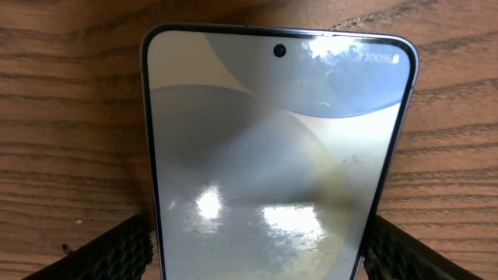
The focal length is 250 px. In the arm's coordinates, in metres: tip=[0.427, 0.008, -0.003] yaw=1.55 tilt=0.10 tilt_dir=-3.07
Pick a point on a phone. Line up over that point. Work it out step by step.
Phone: at (271, 133)
Going straight down, the gripper lands at: (247, 229)
Offset right in the picture ~ 0.007 m
Offset up in the picture ~ 0.040 m
Picture right, in the arm's axes = (cos(yaw), sin(yaw)) = (cos(1.55), sin(1.55)) = (0.021, 1.000)
Picture up, in the arm's axes = (-sin(yaw), cos(yaw)) = (-1.000, 0.021)
Move = offset right * picture right + offset up * picture up = 0.007 * (0.021, 1.000) + 0.040 * (-1.000, 0.021) = (-0.040, 0.008) m
Target = tip + move = (0.427, 0.008) + (-0.040, 0.008) = (0.387, 0.016) m
Length of the move = sqrt((-0.040)**2 + 0.008**2) = 0.041 m
Lined up already (within 0.02 m)? 0.041 >= 0.02, so no
